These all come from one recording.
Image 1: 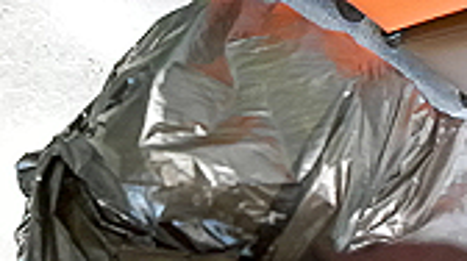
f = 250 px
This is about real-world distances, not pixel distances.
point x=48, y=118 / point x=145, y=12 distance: 28.1 centimeters
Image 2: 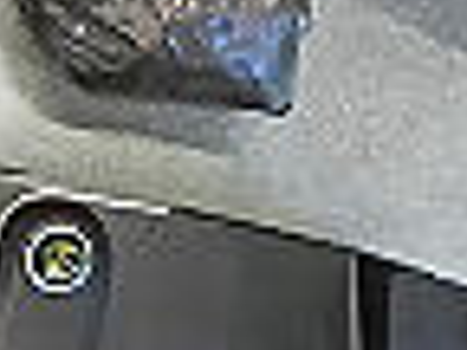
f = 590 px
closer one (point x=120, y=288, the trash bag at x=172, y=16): point x=120, y=288
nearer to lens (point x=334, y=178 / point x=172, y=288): point x=172, y=288
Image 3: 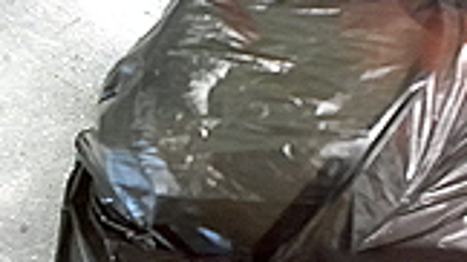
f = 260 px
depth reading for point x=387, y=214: 12.4 centimeters
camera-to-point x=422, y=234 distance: 12.4 centimeters
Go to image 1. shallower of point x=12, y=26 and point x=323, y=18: point x=12, y=26
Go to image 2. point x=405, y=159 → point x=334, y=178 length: 16.4 centimeters
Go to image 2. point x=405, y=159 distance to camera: 109.3 centimeters
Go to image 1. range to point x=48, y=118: 46.5 centimeters
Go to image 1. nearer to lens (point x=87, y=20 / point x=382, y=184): point x=382, y=184
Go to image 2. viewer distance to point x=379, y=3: 107.3 centimeters
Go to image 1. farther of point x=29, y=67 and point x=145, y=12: point x=145, y=12
